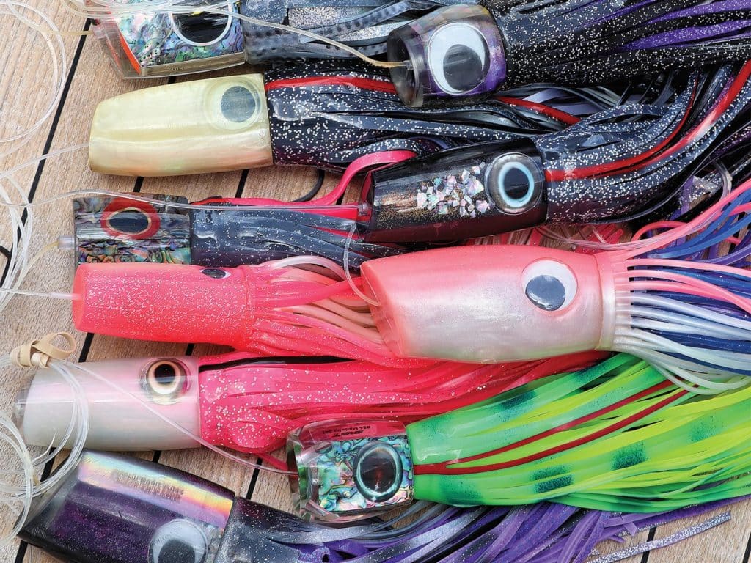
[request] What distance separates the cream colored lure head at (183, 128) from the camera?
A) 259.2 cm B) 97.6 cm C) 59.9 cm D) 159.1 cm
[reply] C
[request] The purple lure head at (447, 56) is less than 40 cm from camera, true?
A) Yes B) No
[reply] B
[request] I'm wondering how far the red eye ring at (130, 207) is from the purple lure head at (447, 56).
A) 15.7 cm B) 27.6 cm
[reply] A
